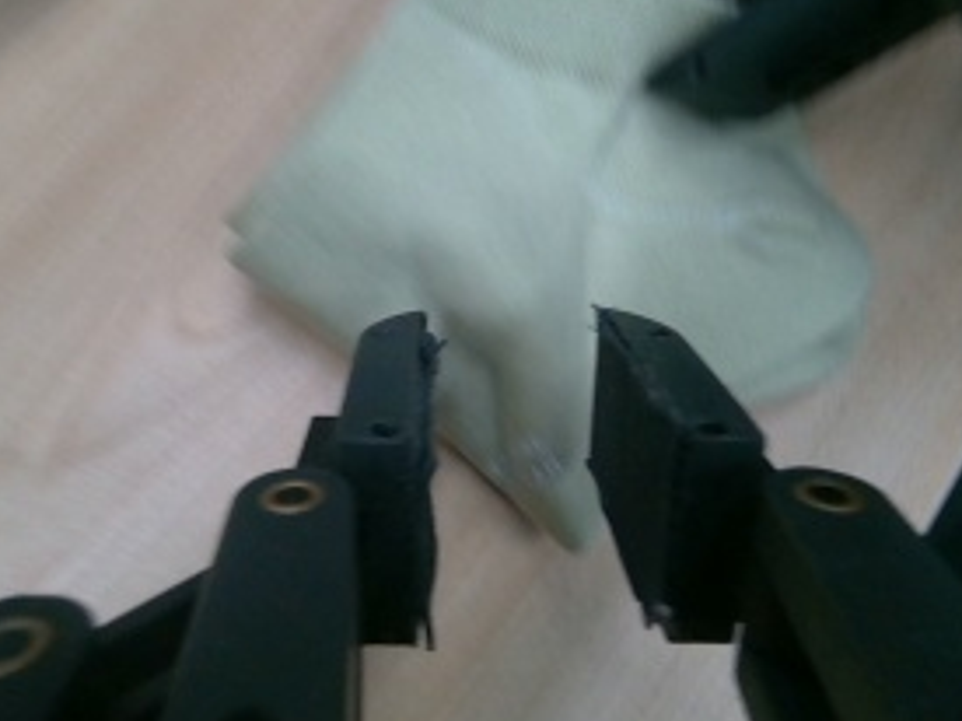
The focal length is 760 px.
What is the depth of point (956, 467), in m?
0.139
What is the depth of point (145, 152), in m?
0.136
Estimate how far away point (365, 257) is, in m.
0.108
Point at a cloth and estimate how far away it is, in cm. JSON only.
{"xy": [491, 194], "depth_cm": 12.6}
